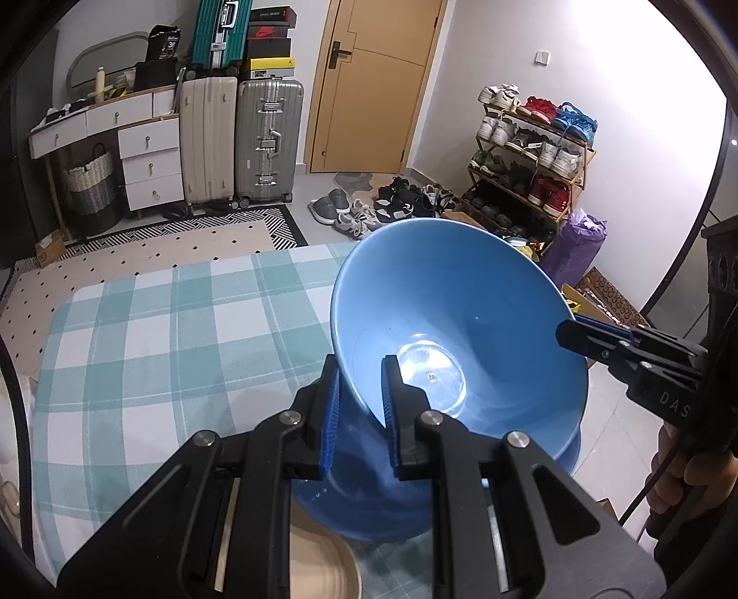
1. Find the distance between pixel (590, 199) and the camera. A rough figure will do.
Looks like 129 centimeters.
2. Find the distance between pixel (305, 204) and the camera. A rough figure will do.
Looks like 193 centimeters.
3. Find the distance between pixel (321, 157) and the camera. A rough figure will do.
Looks like 237 centimeters.
